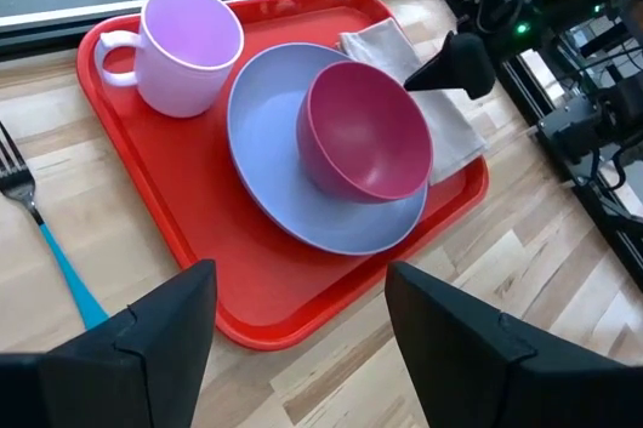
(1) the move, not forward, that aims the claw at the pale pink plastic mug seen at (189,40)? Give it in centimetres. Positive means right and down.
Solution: [-9.0, -8.3]
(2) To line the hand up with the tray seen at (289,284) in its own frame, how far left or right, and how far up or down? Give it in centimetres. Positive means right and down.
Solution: [0.6, 14.4]
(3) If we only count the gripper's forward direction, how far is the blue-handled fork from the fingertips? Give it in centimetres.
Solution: 21.3
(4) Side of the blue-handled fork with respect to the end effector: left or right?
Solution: left
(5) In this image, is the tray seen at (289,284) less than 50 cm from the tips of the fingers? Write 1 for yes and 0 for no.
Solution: 1
